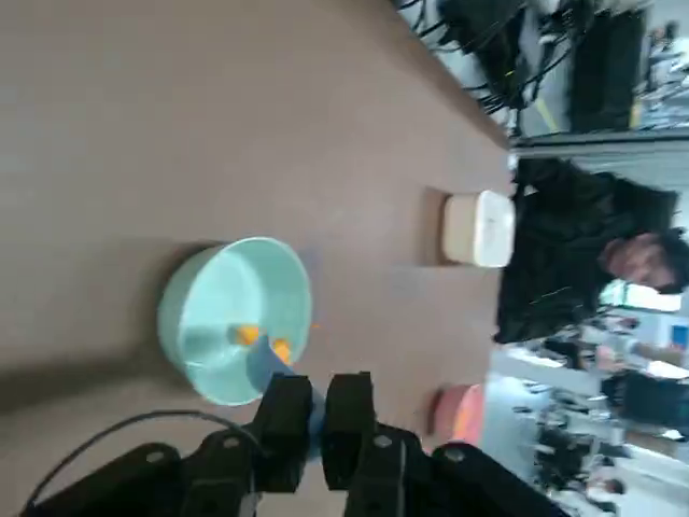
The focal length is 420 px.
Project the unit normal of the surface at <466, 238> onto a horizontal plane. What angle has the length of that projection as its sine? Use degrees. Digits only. 84
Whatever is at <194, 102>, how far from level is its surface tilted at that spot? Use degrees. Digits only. 0
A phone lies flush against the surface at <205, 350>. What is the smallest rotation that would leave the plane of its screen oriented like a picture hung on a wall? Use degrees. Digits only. 88
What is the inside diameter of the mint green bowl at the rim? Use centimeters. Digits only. 11.2
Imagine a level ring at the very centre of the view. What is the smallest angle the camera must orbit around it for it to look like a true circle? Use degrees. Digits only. 54
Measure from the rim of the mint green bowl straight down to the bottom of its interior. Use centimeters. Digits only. 4.0
